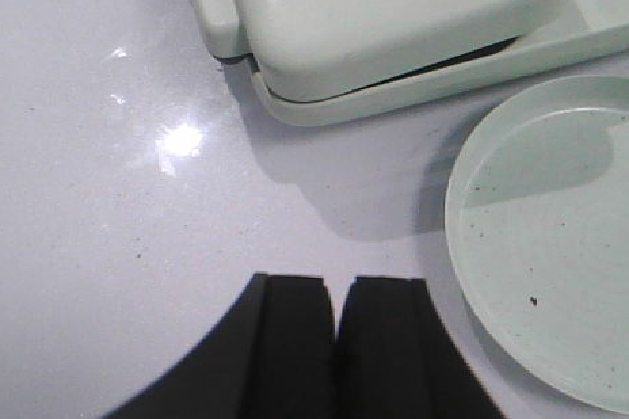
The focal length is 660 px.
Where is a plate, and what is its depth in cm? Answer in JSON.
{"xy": [607, 206], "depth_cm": 36.8}
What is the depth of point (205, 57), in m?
0.416
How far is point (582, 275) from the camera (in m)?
0.352
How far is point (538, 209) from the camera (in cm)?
36.8
